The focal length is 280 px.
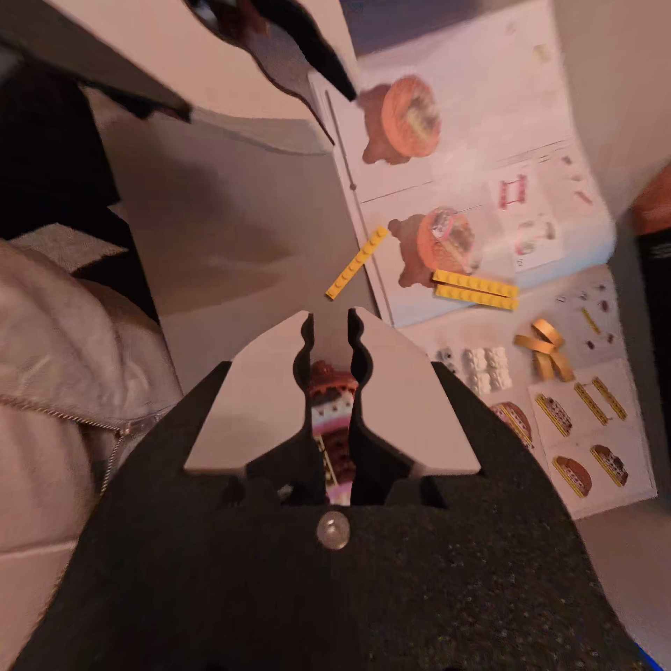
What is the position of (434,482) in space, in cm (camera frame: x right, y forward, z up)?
(2.2, 6.1, -3.2)

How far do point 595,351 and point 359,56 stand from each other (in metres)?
0.284

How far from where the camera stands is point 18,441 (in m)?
0.128

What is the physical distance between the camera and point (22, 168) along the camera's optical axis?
0.740 ft

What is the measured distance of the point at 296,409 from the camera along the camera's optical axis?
0.077m

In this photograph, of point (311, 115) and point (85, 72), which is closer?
point (85, 72)

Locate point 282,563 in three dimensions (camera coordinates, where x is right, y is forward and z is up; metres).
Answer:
(-0.008, 0.045, -0.037)

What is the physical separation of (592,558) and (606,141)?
0.333 m

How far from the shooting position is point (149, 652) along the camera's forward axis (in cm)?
3.7

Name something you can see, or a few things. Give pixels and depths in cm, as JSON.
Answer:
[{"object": "model", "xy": [330, 384], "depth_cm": 17.0}, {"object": "yellow plate", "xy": [357, 263], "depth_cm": 21.1}, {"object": "pale jacket", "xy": [54, 363], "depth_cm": 15.2}]

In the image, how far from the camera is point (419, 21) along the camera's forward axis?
0.658 ft

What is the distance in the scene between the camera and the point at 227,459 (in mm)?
65

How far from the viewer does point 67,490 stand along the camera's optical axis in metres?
0.141

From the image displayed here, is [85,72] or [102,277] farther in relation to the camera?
[102,277]

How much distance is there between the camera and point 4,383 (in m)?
0.131

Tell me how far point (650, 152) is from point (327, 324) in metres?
0.272

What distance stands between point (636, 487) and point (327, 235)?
0.325 meters

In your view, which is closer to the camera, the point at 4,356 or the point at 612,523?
the point at 4,356
